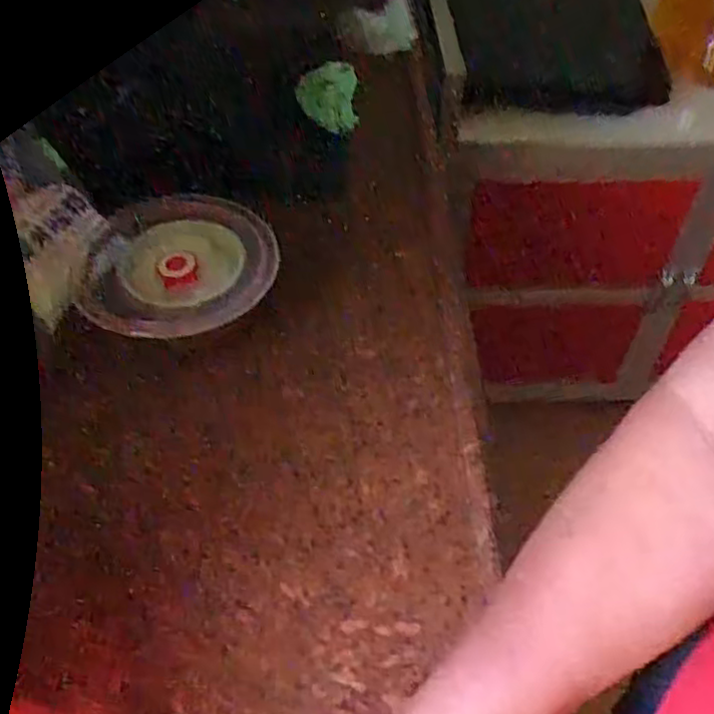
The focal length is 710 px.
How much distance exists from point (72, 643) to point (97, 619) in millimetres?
18

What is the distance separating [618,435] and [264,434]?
26.8 cm

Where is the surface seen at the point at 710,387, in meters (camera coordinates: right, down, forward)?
(0.144, 0.012, 0.289)

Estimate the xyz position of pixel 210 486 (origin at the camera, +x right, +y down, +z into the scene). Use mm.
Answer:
(-100, 88, 482)

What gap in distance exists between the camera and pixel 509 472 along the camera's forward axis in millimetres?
481

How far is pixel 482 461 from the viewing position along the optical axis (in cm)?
48.7

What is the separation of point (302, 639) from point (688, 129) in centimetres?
90.7

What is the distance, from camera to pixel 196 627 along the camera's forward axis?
42.2 centimetres

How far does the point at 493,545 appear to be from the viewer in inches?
17.69

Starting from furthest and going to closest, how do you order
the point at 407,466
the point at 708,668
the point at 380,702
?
the point at 407,466, the point at 380,702, the point at 708,668

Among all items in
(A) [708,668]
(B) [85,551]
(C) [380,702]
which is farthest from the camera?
(B) [85,551]

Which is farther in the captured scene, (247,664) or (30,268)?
(30,268)

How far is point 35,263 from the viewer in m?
0.522

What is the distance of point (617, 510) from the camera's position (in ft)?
0.968

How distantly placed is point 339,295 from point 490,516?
7.90 inches

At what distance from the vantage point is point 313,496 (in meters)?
0.475

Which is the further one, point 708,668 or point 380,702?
point 380,702

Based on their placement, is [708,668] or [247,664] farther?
[247,664]

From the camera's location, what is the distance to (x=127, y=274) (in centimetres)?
51.0

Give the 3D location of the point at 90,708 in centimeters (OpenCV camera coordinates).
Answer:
(-14.5, 19.1, 38.6)

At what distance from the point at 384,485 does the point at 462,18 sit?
29.8 cm

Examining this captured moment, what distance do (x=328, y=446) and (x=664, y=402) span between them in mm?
255

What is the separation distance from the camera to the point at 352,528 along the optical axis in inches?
18.06
